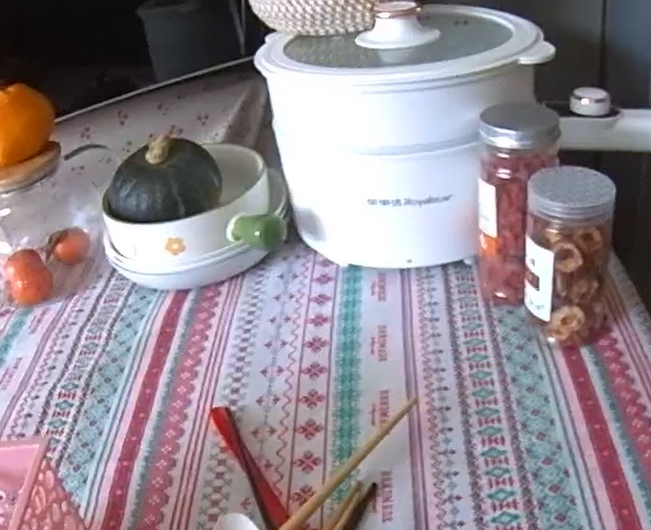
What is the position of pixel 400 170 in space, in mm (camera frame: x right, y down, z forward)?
(56, -73, 536)

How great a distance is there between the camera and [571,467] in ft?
1.307

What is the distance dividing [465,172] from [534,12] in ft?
1.124

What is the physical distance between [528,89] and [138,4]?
17.06 inches

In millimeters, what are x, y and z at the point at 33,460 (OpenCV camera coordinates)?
(-152, 92, 329)

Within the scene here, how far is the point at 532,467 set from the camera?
0.404 metres

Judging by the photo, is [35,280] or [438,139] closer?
[438,139]

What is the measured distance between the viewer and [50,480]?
1.101 ft

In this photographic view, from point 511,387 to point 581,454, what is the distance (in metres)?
0.078

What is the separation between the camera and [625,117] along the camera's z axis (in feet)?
1.882

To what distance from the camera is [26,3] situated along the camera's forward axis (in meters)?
0.656

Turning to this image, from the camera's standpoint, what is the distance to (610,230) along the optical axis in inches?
17.70

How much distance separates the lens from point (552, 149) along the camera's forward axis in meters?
0.479

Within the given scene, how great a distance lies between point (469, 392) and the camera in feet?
1.541

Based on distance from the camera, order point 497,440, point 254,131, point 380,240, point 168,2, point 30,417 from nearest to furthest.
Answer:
point 497,440
point 30,417
point 380,240
point 168,2
point 254,131

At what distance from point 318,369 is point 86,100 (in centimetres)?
43.3

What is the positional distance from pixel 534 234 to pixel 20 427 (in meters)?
0.404

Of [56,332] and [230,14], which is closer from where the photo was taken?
[56,332]

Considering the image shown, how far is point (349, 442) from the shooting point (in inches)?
17.68

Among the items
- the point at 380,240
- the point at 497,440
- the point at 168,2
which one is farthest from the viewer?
the point at 168,2

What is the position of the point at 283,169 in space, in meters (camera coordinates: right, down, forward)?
(-0.038, -0.085, 0.623)

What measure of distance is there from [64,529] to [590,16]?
675 mm

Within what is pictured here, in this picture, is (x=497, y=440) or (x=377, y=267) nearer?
(x=497, y=440)
